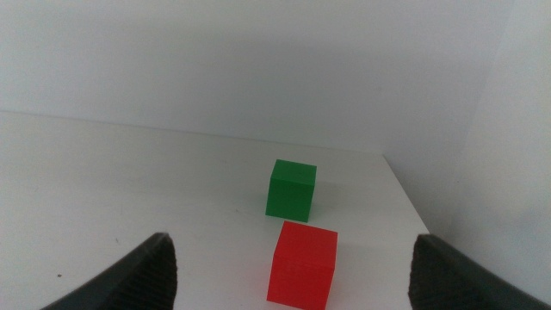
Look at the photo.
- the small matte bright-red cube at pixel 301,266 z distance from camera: 309 millimeters
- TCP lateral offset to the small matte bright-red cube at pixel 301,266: right by 15 millimeters
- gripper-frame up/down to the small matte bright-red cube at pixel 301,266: down by 116 millimeters
